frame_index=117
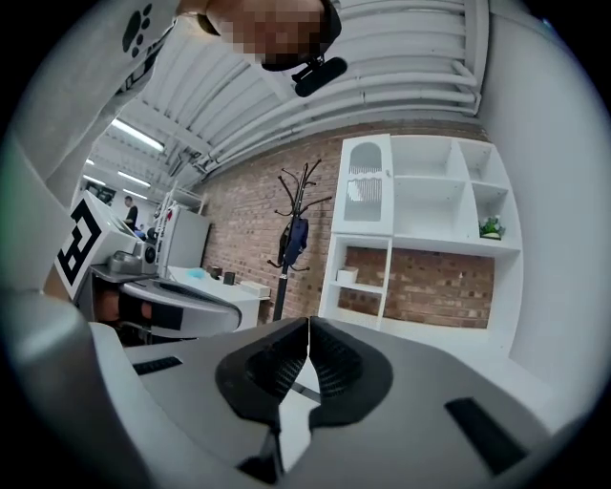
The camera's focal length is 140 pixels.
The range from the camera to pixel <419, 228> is 76.0 cm.
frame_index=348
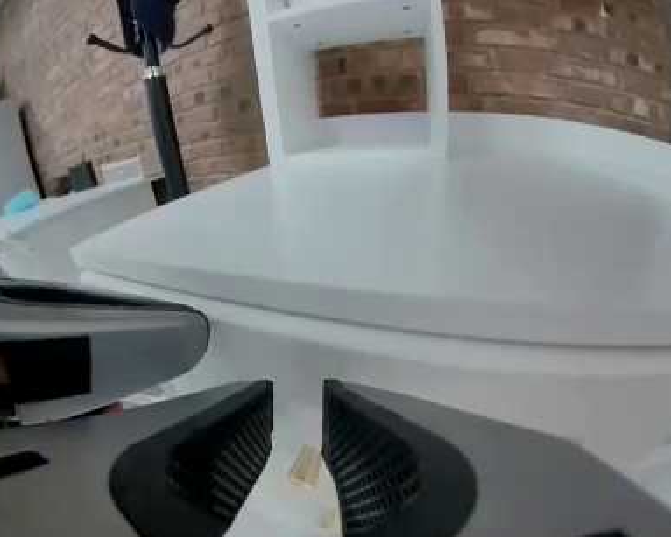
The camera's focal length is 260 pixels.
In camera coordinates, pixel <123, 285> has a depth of 13.6 cm.
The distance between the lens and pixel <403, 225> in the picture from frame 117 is 80.8 cm.
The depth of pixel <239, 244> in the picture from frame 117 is 155.3 cm.
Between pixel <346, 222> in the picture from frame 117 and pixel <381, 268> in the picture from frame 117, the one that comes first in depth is pixel <346, 222> in the picture from frame 117.
